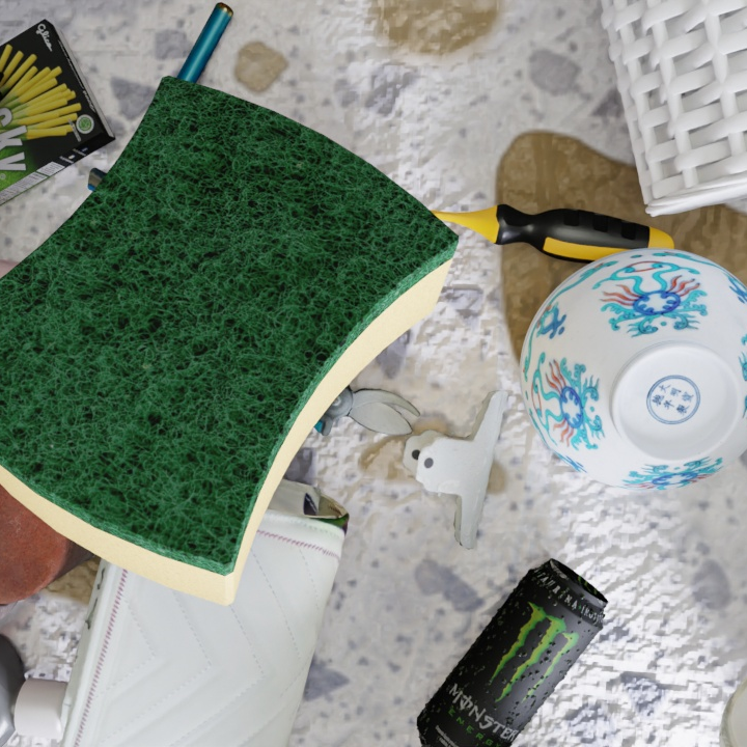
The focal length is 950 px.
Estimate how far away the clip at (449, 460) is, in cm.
58.2
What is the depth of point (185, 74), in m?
0.591
